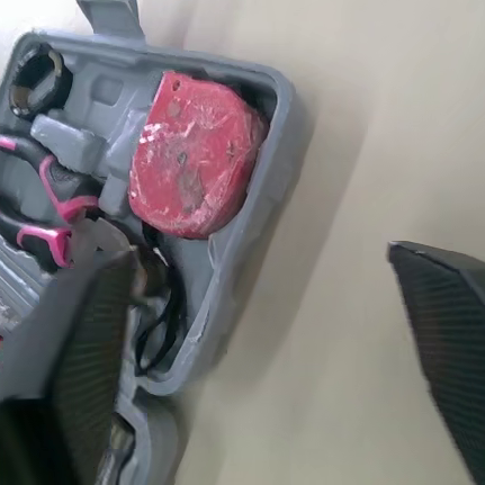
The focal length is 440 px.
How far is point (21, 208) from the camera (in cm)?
25.6
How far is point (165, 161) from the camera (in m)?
0.173
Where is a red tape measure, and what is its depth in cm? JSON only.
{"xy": [191, 159], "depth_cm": 16.4}
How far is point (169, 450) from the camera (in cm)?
16.1
